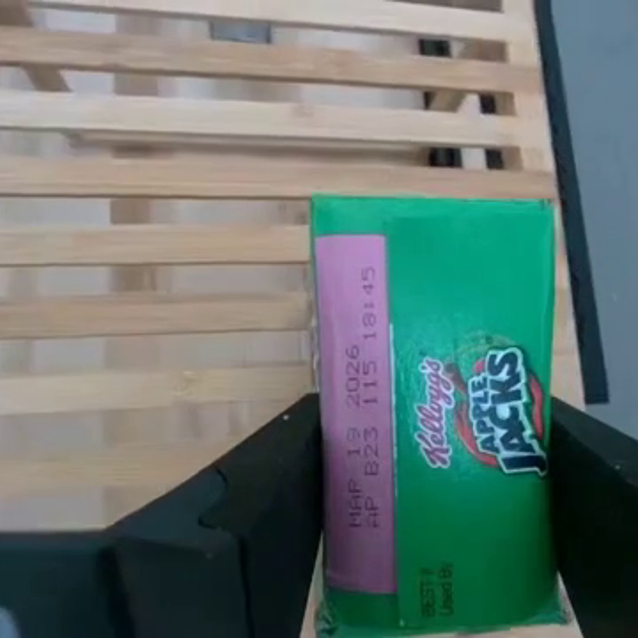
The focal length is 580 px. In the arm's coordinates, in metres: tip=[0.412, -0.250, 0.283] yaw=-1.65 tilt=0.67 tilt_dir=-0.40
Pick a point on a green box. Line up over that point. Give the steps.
Green box: pixel (431, 408)
Going straight down, the gripper lands at: (431, 420)
Error right in the image ≈ -0.006 m
Error up in the image ≈ 0.000 m
Image right, in the arm's axes = (cos(yaw), sin(yaw)) = (cos(-1.65), sin(-1.65)) = (-0.079, -0.997)
Image up, in the arm's axes = (-sin(yaw), cos(yaw)) = (0.997, -0.079)
Move = error right × image right + error up × image up = -0.006 × (-0.079, -0.997) + 0.000 × (0.997, -0.079) = (0.000, 0.006) m
New position = tip + move = (0.412, -0.250) + (0.000, 0.006) = (0.412, -0.244) m
Distance to move = √(0.000² + 0.006²) = 0.006 m
Lined up before moving (within 0.02 m)? 0.006 < 0.02, so yes
